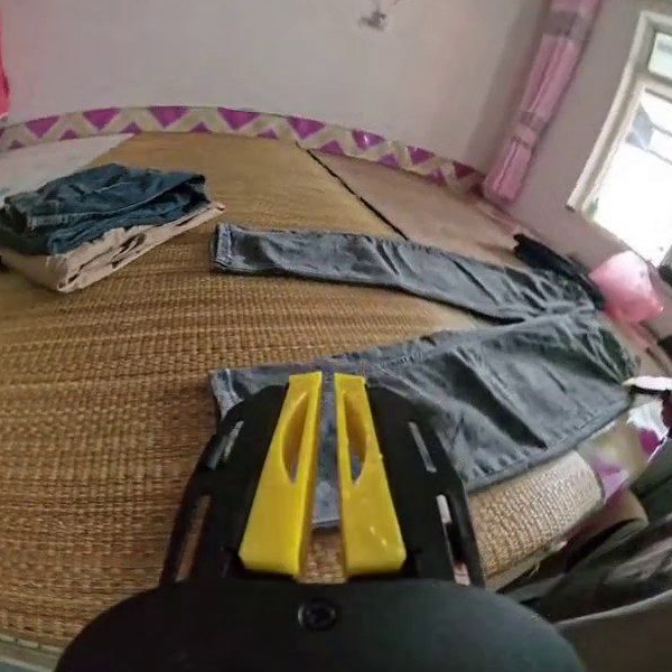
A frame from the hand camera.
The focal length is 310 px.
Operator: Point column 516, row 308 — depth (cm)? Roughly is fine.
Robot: 62 cm.
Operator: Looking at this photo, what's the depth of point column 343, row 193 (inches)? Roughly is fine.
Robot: 37 in.
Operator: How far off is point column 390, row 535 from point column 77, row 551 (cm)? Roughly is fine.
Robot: 23 cm.
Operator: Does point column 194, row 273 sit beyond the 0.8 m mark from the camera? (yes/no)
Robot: No.
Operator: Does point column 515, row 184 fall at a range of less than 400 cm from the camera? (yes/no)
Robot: Yes.
